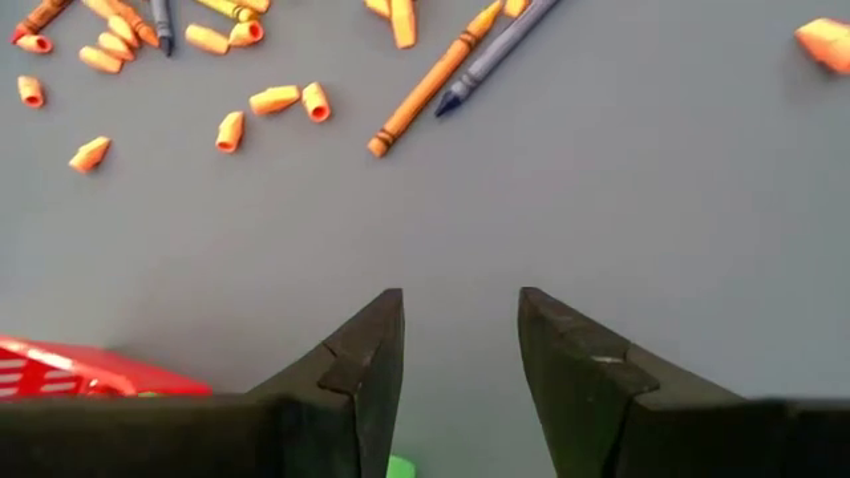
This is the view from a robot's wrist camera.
[request] If the gripper stays where it is, which is farther from its fingertips, the orange crayon near 396,125 or the blue crayon near 509,39?
[reply] The blue crayon
[request] Straight-line from the fingertips, is the orange stub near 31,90 further than 0.1m away?
[reply] Yes
